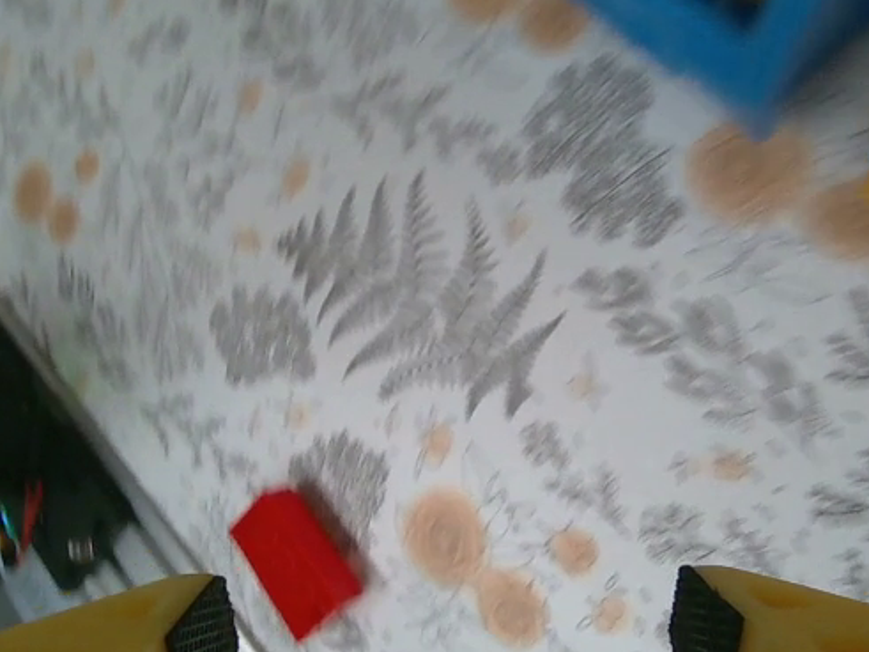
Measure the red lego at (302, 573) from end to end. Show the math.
Physical span ≈ 6.2 cm
Endpoints: (253, 502), (330, 613)
Span in the image = √((330 - 253)² + (613 - 502)²) = 135 px
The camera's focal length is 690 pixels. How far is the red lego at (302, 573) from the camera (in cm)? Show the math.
Distance from the camera = focal length × physical span / span in the image = 690 × 6.2 / 135 = 31.7 cm
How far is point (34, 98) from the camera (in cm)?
45.9
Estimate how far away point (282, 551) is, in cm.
31.5
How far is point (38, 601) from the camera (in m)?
0.424
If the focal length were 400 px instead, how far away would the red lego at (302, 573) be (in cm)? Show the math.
Distance from the camera = focal length × physical span / span in the image = 400 × 6.2 / 135 = 18.4 cm
